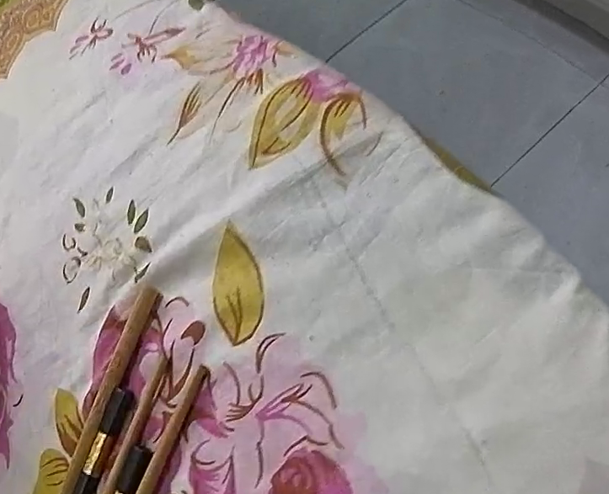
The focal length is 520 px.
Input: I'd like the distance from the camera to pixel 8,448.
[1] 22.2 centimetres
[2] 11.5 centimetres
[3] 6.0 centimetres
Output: 1
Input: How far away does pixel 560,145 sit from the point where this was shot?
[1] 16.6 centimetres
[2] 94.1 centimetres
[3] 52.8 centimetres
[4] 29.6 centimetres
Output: 3
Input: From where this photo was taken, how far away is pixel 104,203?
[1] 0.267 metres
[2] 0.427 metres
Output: 1
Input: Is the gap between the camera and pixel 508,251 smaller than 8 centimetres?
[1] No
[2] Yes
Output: 1
